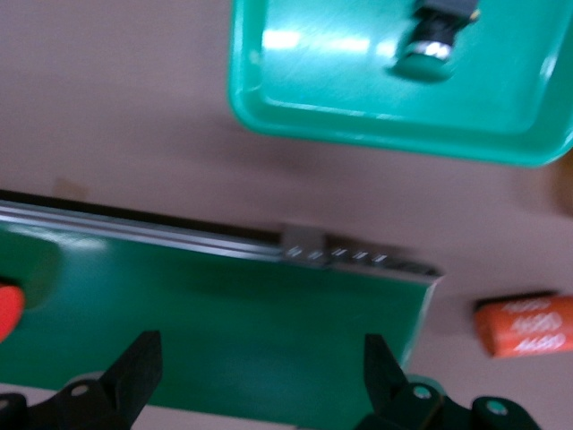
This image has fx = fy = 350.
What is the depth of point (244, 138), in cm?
27.9
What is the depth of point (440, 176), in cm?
28.3
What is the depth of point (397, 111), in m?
0.266
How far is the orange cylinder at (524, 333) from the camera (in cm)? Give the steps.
True size ≈ 4.8 cm
Edge pixels: (521, 299), (527, 355)
Size in the image = sqrt((527 - 521)^2 + (355 - 299)^2) = 56 px
Distance from the camera = focal length * true size / size in the image = 350 * 4.8 / 56 = 30.0 cm
